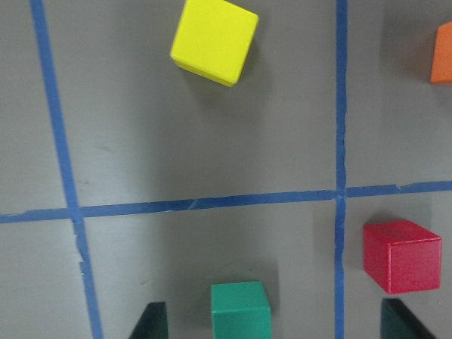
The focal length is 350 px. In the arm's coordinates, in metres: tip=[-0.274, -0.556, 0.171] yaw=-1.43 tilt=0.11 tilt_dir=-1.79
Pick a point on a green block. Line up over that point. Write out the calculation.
Green block: pixel (240, 309)
Going straight down, the gripper lands at: (239, 217)
Gap right in the image ≈ -0.004 m
Gap up in the image ≈ -0.066 m
Image right, in the arm's axes = (cos(yaw), sin(yaw)) = (cos(-1.43), sin(-1.43)) = (0.140, -0.990)
Image up, in the arm's axes = (-sin(yaw), cos(yaw)) = (0.990, 0.140)
Move = gap right * image right + gap up * image up = -0.004 * (0.140, -0.990) + (-0.066) * (0.990, 0.140) = (-0.066, -0.005) m
Goal = tip + move = (-0.274, -0.556) + (-0.066, -0.005) = (-0.340, -0.561) m
Length of the move = sqrt((-0.066)^2 + (-0.005)^2) = 0.066 m
Lined up to begin with (within 0.02 m)? 0.066 >= 0.02, so no
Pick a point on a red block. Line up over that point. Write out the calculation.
Red block: pixel (402, 252)
Going straight down, the gripper lands at: (239, 217)
Gap right in the image ≈ 0.134 m
Gap up in the image ≈ -0.025 m
Image right, in the arm's axes = (cos(yaw), sin(yaw)) = (cos(-1.43), sin(-1.43)) = (0.140, -0.990)
Image up, in the arm's axes = (-sin(yaw), cos(yaw)) = (0.990, 0.140)
Move = gap right * image right + gap up * image up = 0.134 * (0.140, -0.990) + (-0.025) * (0.990, 0.140) = (-0.006, -0.136) m
Goal = tip + move = (-0.274, -0.556) + (-0.006, -0.136) = (-0.280, -0.692) m
Length of the move = sqrt((-0.006)^2 + (-0.136)^2) = 0.136 m
Lined up to begin with (within 0.02 m)? 0.136 >= 0.02, so no
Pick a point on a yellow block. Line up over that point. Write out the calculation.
Yellow block: pixel (215, 31)
Going straight down, the gripper lands at: (239, 217)
Gap right in the image ≈ -0.017 m
Gap up in the image ≈ 0.148 m
Image right, in the arm's axes = (cos(yaw), sin(yaw)) = (cos(-1.43), sin(-1.43)) = (0.140, -0.990)
Image up, in the arm's axes = (-sin(yaw), cos(yaw)) = (0.990, 0.140)
Move = gap right * image right + gap up * image up = -0.017 * (0.140, -0.990) + 0.148 * (0.990, 0.140) = (0.144, 0.038) m
Goal = tip + move = (-0.274, -0.556) + (0.144, 0.038) = (-0.130, -0.518) m
Length of the move = sqrt(0.144^2 + 0.038^2) = 0.149 m
Lined up to begin with (within 0.02 m)? 0.149 >= 0.02, so no
